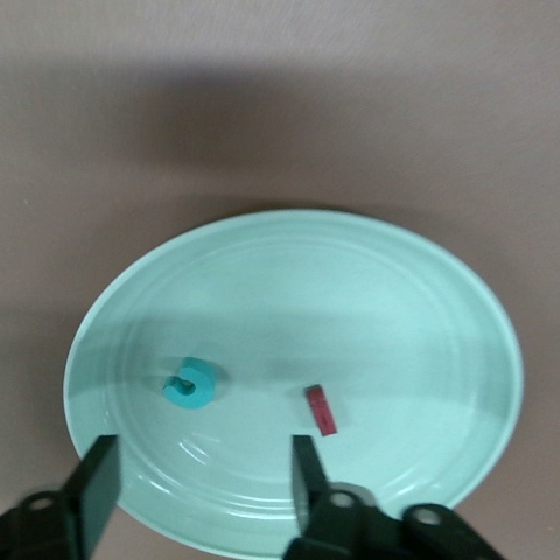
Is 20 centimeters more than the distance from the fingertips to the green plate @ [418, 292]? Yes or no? yes
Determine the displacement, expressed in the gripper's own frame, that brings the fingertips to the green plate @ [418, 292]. right 8.7 centimeters; up 5.7 centimeters; forward 2.8 centimeters
